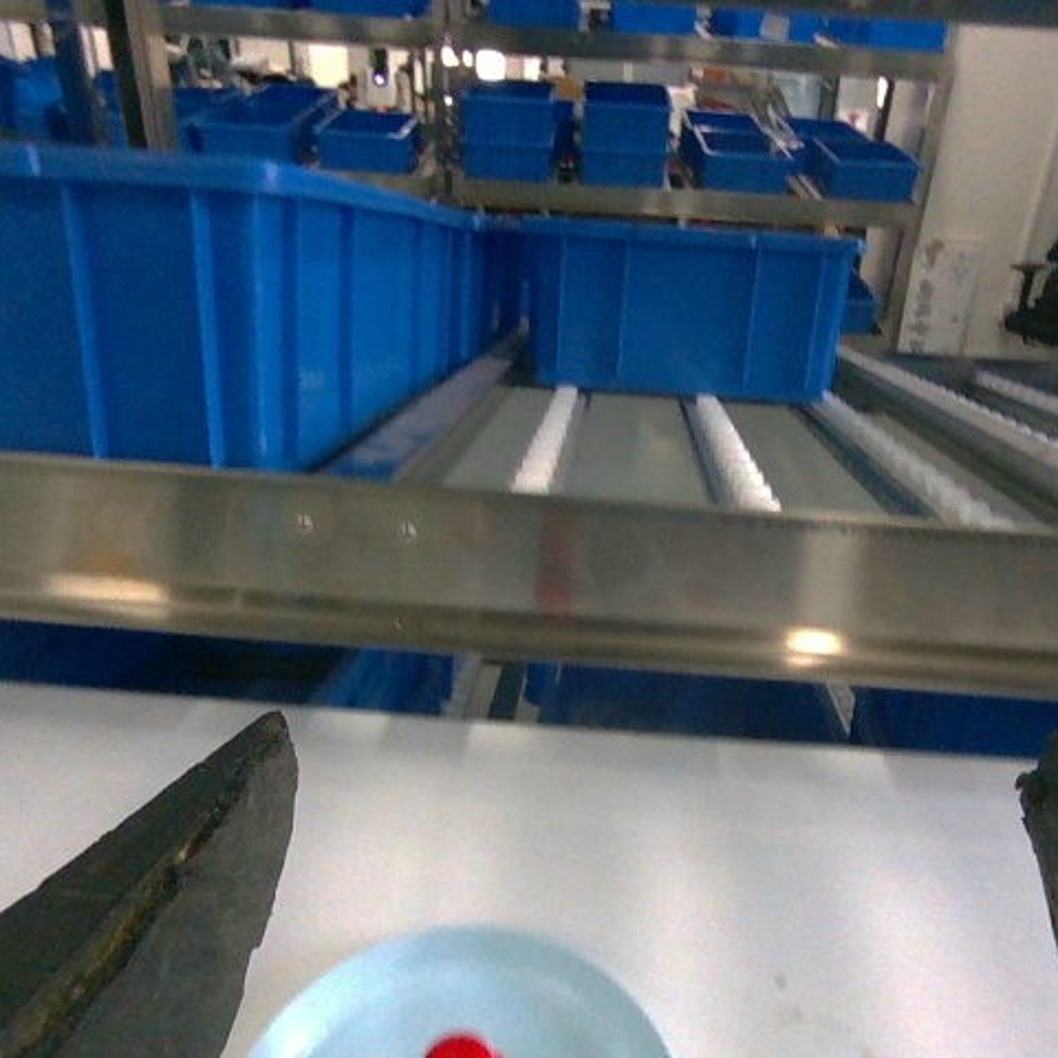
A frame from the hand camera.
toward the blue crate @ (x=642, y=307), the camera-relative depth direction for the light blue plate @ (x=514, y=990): farther
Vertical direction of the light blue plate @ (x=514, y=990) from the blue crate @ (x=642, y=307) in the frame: down
